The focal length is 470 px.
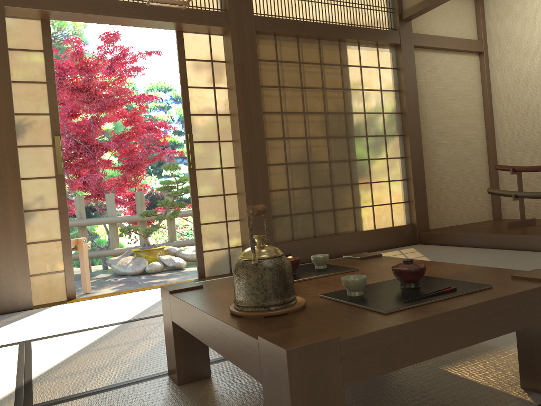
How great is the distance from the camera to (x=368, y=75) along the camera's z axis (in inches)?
200

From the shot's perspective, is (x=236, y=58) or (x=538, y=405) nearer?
(x=538, y=405)

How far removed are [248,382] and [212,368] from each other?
23 cm

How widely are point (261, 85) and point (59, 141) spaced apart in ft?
6.11

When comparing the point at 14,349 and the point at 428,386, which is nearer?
the point at 428,386

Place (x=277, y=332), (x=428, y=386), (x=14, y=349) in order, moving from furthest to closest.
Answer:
(x=14, y=349), (x=428, y=386), (x=277, y=332)

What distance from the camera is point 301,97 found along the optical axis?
467cm

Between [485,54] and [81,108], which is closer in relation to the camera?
[485,54]

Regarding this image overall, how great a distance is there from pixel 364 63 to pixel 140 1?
2.39 meters

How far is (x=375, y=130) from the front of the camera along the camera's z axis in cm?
509

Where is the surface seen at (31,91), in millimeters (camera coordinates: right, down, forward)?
(-1866, -870, 3664)

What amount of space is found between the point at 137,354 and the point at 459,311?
1503 mm

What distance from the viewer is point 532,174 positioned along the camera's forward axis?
5.46 meters

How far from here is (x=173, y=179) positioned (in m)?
10.4

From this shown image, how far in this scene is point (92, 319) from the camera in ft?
9.60

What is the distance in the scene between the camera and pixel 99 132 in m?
6.66

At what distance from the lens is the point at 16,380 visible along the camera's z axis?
192 centimetres

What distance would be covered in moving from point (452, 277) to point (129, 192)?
6.85 metres

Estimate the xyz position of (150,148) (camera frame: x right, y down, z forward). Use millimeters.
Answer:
(-1771, -806, 6903)

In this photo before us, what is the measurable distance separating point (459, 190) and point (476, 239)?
48.8 inches

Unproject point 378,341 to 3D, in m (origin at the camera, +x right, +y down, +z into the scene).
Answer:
(0.24, 0.31, 1.03)

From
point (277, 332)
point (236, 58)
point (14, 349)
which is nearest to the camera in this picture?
point (277, 332)

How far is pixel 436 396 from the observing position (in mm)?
1437
